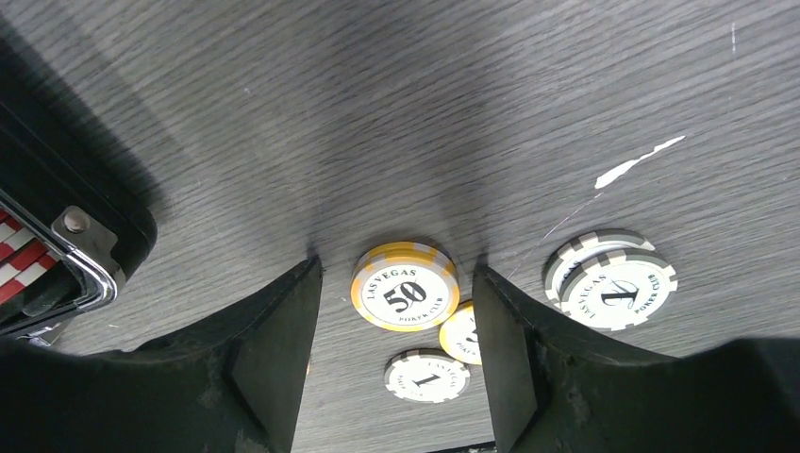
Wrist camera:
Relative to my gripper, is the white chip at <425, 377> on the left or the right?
right

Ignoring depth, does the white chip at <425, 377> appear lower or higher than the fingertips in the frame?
lower

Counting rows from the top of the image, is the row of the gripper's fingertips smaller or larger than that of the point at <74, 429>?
smaller

